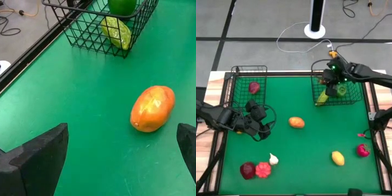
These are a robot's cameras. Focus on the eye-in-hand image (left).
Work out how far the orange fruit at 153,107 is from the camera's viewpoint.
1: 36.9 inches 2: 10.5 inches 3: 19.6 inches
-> 2
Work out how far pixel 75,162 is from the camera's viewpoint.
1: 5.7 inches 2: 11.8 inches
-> 2
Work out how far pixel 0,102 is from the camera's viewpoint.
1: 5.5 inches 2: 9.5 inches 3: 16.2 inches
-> 3
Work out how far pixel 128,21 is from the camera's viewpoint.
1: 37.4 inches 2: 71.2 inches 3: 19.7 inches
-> 3
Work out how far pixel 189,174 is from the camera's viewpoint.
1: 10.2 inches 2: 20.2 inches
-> 1
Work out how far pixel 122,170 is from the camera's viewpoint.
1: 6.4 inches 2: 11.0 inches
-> 2
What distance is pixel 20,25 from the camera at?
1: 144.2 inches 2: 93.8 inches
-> 2
